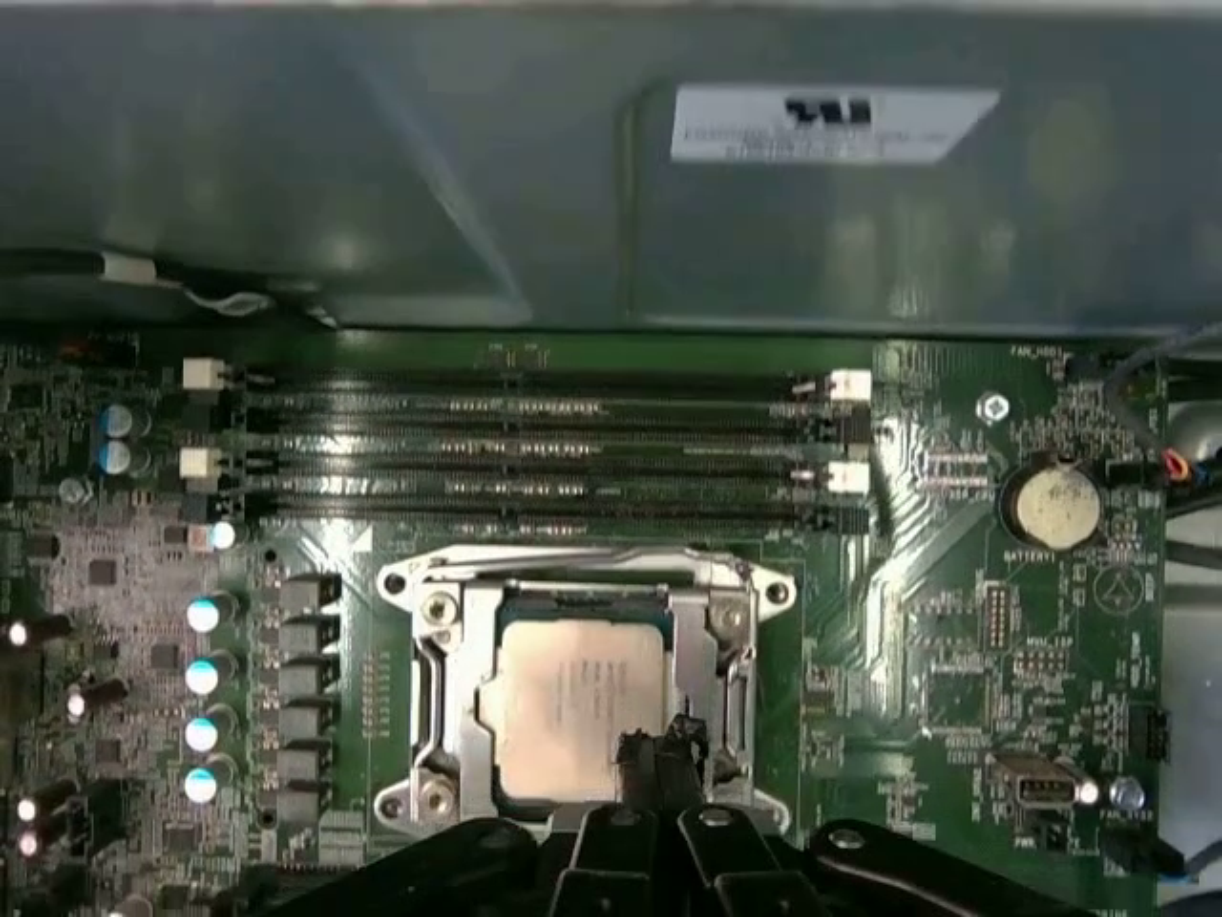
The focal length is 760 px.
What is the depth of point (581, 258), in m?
0.13
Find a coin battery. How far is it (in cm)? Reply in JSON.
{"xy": [1054, 503], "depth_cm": 18.1}
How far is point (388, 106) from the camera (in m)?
0.08
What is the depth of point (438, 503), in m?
0.19
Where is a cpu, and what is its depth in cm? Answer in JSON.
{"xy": [573, 700], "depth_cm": 18.0}
